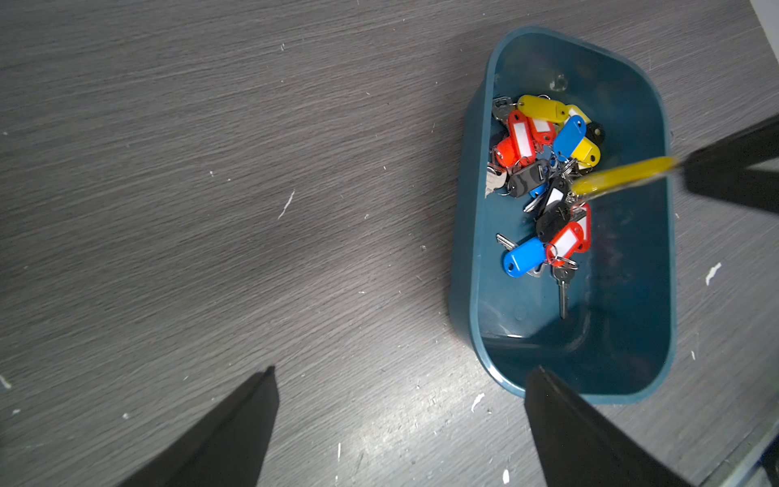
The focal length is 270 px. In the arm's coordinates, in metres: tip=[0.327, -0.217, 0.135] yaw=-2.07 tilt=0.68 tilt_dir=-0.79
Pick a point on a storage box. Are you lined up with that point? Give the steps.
Storage box: pixel (624, 346)
Where the gripper would land if it went straight down: (360, 333)
Error right in the image ≈ 0.205 m
Error up in the image ≈ -0.011 m
Image right, in the arm's axes = (cos(yaw), sin(yaw)) = (cos(-2.07), sin(-2.07)) = (-0.479, -0.878)
Image up, in the arm's axes = (-sin(yaw), cos(yaw)) = (0.878, -0.479)
Move = error right × image right + error up × image up = 0.205 × (-0.479, -0.878) + (-0.011) × (0.878, -0.479) = (-0.108, -0.175) m
Target = tip + move = (0.327, -0.217) + (-0.108, -0.175) = (0.219, -0.392) m
Distance to move = √((-0.108)² + (-0.175)²) = 0.206 m
Lined up (within 0.02 m)? 0.206 ≥ 0.02, so no
